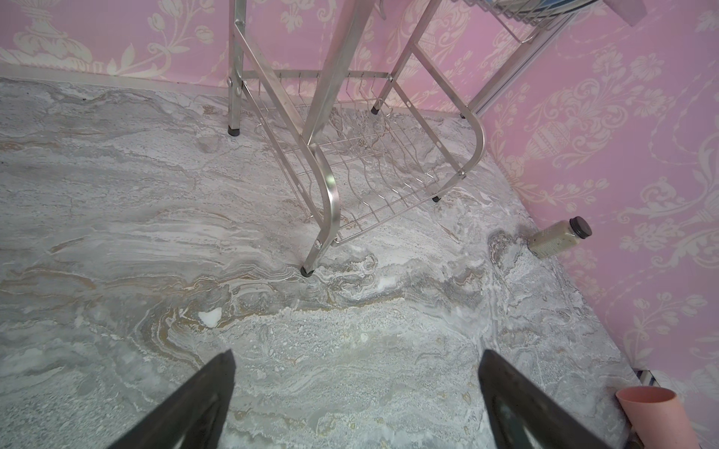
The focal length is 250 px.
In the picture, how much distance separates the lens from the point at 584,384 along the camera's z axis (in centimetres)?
45.2

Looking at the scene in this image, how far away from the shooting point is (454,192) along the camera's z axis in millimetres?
561

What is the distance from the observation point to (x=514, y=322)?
449 mm

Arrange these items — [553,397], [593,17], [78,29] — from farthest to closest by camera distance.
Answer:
[593,17]
[553,397]
[78,29]

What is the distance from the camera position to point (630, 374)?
52.2cm

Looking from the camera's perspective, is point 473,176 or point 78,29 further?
point 473,176

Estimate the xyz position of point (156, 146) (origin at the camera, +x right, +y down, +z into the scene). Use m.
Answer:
(-0.255, -0.087, 0.322)

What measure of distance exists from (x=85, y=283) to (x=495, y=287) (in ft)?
1.860

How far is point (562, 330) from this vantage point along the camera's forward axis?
0.495 metres

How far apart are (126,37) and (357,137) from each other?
14.06 inches

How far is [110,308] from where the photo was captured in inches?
9.17

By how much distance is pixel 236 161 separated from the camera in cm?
36.2

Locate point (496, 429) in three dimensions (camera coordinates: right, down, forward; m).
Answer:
(0.048, 0.067, 0.086)

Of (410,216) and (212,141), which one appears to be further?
(410,216)

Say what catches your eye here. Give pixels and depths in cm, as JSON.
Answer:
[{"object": "black lid", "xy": [581, 228], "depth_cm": 49.8}]

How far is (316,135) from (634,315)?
2.594 feet

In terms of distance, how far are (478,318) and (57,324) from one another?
0.504 meters

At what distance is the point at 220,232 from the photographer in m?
0.306
